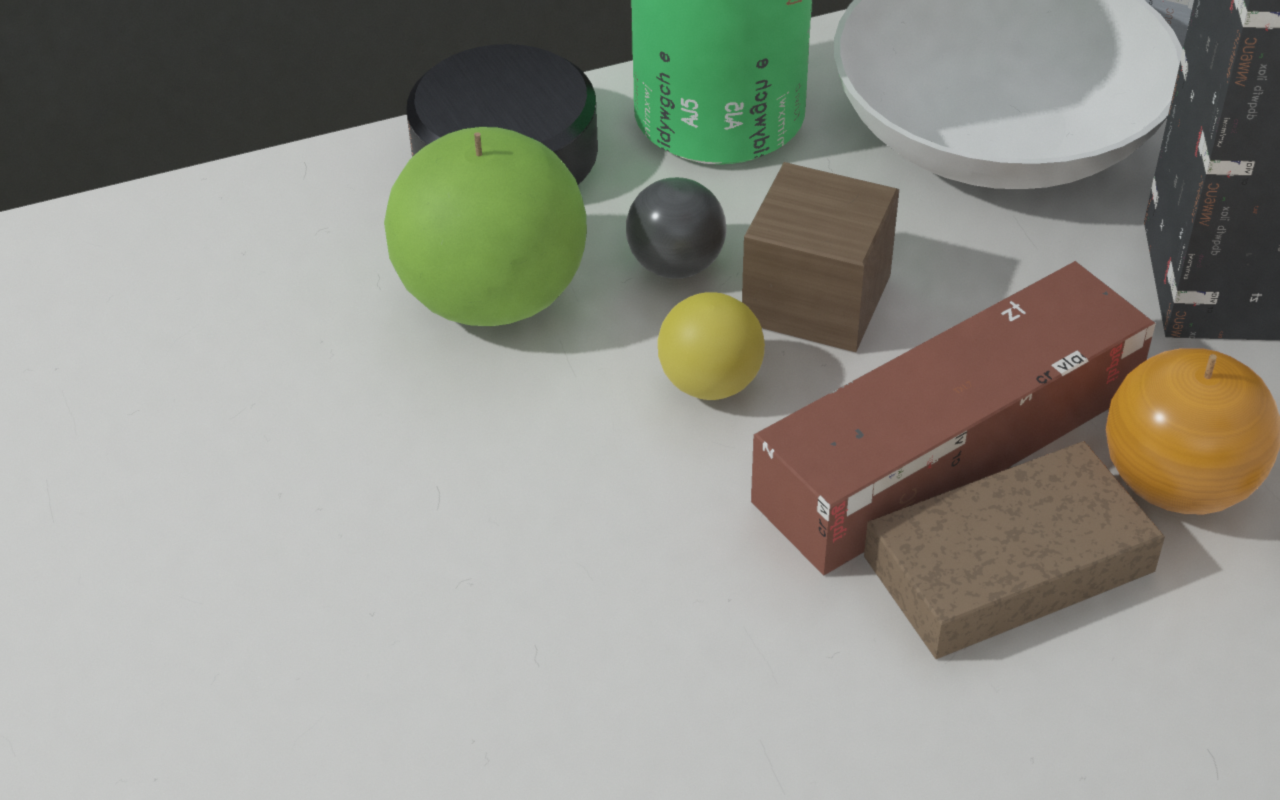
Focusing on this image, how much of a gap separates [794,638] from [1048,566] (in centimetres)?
9.4

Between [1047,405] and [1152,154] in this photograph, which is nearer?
[1047,405]

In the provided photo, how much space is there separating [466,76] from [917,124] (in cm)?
20.8

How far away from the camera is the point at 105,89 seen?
127.0cm

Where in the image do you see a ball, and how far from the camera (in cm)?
(711,346), 75.9 cm

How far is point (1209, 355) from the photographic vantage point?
72.3 centimetres

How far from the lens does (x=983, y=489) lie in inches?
28.56

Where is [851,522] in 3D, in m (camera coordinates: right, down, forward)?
(0.077, 0.045, 0.713)

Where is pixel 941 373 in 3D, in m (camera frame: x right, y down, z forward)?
(0.114, -0.010, 0.742)

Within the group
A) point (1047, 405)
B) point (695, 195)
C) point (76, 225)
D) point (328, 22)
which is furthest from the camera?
point (328, 22)

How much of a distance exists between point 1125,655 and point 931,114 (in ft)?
1.014

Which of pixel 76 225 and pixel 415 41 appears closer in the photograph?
pixel 76 225

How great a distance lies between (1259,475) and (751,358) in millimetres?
195

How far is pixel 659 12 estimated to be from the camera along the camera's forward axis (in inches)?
33.01

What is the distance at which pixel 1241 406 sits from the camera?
70.7 centimetres

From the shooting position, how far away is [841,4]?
1446 millimetres

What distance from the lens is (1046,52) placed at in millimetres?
929

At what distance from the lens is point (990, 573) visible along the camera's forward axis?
2.290 feet
